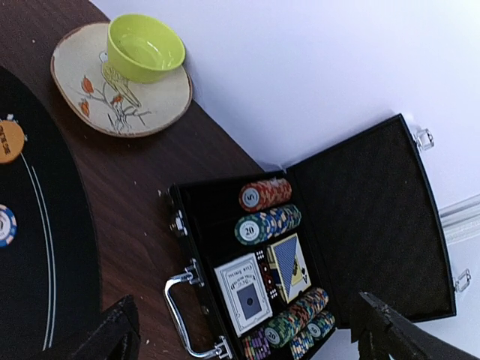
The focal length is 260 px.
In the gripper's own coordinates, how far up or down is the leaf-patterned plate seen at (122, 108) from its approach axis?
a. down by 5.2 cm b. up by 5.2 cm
b
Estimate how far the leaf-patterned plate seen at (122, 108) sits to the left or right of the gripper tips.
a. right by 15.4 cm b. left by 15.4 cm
b
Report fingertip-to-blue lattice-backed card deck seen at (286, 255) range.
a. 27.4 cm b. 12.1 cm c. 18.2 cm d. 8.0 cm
a
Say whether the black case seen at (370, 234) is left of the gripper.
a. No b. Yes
a
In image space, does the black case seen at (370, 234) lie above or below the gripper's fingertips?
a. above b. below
a
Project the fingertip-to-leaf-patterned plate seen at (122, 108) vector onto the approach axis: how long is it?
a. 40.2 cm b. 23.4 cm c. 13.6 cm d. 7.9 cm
b
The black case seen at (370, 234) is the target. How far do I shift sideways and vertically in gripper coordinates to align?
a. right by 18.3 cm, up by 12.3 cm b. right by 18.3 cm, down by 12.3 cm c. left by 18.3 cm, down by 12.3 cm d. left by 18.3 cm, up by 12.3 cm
b
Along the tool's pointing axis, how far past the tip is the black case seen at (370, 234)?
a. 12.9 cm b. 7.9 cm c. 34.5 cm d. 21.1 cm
d
